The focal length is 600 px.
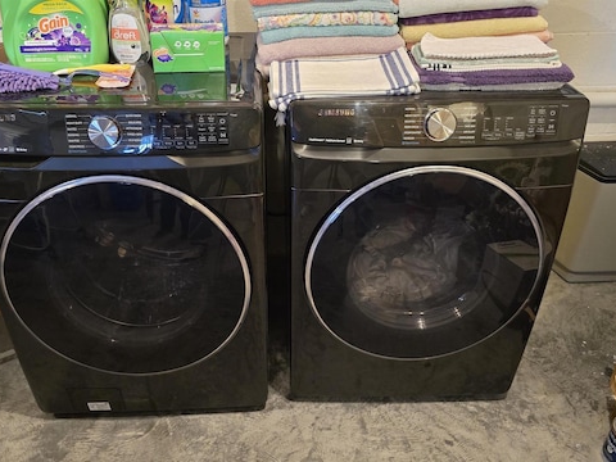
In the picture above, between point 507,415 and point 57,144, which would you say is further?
point 507,415

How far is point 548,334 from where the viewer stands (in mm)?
1930

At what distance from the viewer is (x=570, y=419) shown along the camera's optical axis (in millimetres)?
1647

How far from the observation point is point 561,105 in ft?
4.09

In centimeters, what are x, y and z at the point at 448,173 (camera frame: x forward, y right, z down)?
(125, 29, -12)

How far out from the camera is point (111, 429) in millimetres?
1580

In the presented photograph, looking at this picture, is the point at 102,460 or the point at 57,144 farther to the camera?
the point at 102,460

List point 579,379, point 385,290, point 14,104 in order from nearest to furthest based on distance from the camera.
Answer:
point 14,104
point 385,290
point 579,379

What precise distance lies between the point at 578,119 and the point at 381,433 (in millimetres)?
902

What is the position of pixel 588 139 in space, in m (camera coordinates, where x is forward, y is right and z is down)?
(2.22, 1.01, -0.33)

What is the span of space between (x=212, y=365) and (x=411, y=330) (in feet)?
1.65

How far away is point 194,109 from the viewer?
117 cm

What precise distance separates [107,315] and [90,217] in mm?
286

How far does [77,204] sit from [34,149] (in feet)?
0.44

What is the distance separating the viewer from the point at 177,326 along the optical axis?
1.43m

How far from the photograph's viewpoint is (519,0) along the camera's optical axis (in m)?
1.44

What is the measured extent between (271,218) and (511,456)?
1.03 meters

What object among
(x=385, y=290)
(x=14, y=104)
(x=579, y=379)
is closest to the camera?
(x=14, y=104)

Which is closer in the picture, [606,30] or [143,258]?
[143,258]

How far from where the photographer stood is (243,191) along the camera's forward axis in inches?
48.8

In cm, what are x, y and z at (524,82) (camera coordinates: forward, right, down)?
(129, 45, -31)

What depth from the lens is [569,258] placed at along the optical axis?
2.13 m

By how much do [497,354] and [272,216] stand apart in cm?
86
